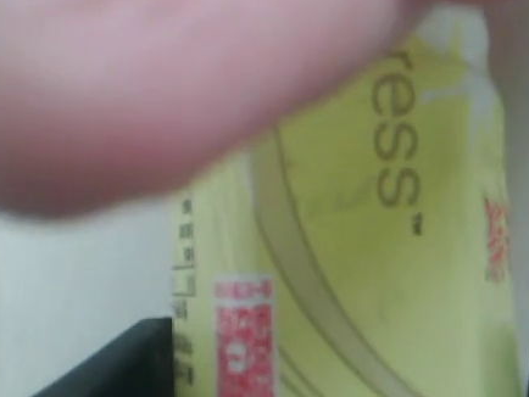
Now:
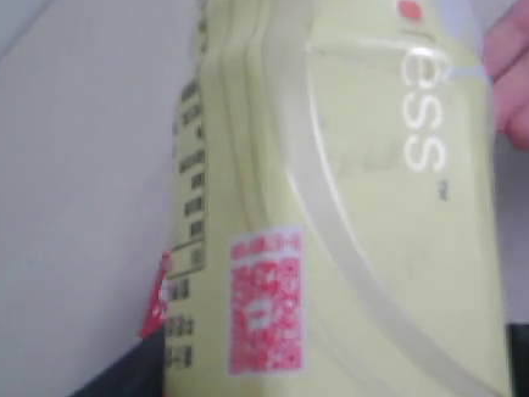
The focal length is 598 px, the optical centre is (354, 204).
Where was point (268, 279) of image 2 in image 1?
moved
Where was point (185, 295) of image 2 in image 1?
moved
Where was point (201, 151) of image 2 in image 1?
moved
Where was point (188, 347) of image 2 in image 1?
moved
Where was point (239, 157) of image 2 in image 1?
moved
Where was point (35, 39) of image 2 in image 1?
out of view
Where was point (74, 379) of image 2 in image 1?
out of view
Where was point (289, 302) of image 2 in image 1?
moved
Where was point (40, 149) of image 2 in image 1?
out of view
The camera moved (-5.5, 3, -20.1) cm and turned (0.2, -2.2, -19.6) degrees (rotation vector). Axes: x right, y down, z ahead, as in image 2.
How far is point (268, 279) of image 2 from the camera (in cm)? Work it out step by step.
In image 1: it moved, so can't triangulate
Depth by eye ~ 7.7 cm
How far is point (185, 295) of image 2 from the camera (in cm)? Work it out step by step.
In image 1: it moved, so can't triangulate
Depth by eye ~ 8.5 cm
